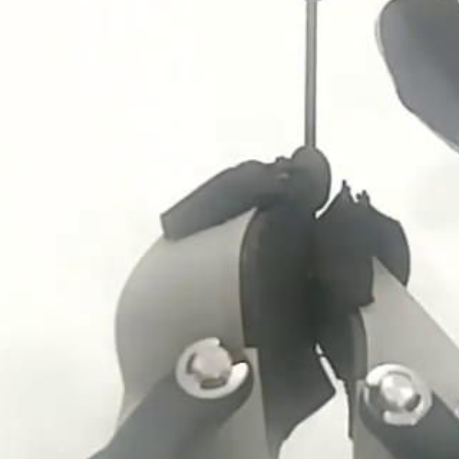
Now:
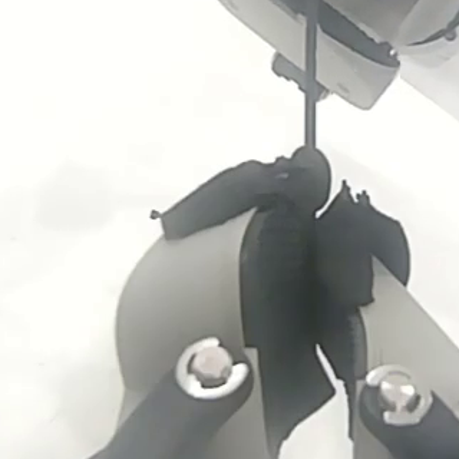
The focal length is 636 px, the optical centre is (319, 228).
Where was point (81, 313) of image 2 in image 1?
hidden
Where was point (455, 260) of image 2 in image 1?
out of view
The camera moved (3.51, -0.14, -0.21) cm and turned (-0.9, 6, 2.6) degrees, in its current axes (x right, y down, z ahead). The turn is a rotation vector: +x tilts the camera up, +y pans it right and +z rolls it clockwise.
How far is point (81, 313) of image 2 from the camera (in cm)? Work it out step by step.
Match in image 1: hidden, so can't triangulate
Depth: about 36.1 cm
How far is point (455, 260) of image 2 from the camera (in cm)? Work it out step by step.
Match in image 1: out of view, so can't triangulate
Depth: about 53.8 cm
